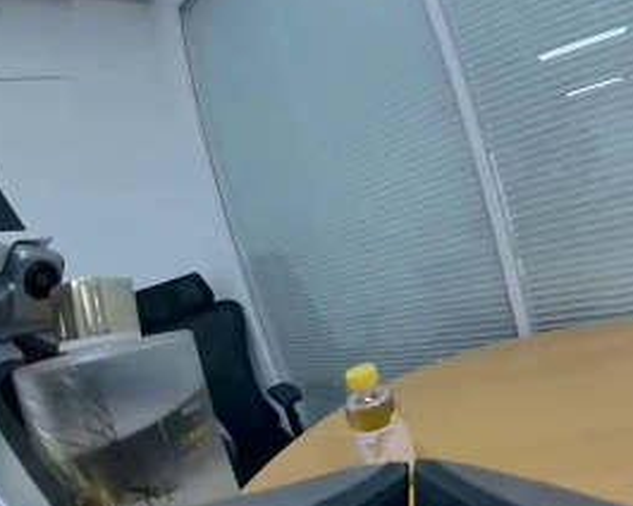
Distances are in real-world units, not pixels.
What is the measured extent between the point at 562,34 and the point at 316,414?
151.9cm

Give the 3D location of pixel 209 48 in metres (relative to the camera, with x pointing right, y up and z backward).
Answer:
(-0.473, 0.841, -1.445)

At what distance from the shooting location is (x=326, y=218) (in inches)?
46.03

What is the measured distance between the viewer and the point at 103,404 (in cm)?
10.7

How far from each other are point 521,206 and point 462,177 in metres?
0.166

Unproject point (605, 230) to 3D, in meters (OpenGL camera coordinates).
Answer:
(0.616, 0.061, -0.620)

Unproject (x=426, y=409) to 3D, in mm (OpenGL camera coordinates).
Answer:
(190, -285, -594)

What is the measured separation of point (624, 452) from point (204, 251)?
165.2cm

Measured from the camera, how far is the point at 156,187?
1.621 metres

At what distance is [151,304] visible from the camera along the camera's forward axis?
1.437 m

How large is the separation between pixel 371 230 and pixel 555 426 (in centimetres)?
74.9

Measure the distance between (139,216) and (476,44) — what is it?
1.428 meters

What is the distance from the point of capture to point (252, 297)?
1536mm

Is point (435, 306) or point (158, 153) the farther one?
point (158, 153)

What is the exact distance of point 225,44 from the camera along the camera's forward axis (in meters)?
1.365

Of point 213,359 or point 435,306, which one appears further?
point 213,359

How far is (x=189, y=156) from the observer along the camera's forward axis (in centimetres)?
162.8

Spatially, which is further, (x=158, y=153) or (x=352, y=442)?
(x=158, y=153)

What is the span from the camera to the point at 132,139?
1.595 meters

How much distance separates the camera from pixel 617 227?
60.1 cm

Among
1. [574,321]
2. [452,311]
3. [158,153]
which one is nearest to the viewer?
[574,321]

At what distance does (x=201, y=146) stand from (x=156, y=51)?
2.211 ft

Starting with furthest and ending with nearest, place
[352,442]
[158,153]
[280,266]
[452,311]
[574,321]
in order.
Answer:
[158,153]
[280,266]
[452,311]
[574,321]
[352,442]
